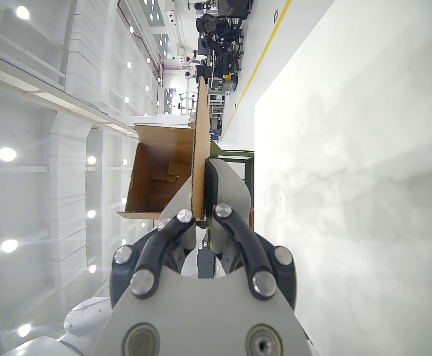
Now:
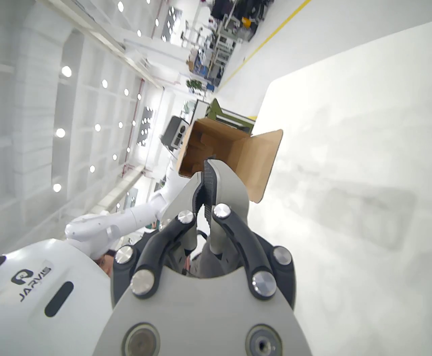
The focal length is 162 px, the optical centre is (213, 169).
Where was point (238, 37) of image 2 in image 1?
[225, 91]
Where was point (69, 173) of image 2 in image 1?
[102, 252]
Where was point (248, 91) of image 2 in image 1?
[248, 128]
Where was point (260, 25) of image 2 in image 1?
[239, 74]
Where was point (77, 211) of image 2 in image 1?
hidden
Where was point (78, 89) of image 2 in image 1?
[103, 172]
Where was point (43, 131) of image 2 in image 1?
[76, 216]
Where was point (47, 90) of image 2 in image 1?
[76, 179]
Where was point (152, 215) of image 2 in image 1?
hidden
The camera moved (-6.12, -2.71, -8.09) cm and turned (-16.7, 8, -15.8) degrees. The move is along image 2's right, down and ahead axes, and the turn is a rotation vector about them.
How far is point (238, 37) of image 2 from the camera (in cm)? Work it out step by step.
Match in image 1: (225, 91)
Lens distortion: too large to triangulate
Estimated depth ≈ 236.0 cm
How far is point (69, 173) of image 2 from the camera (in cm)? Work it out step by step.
Match in image 1: (102, 252)
Lens distortion: too large to triangulate
Estimated depth ≈ 394.9 cm
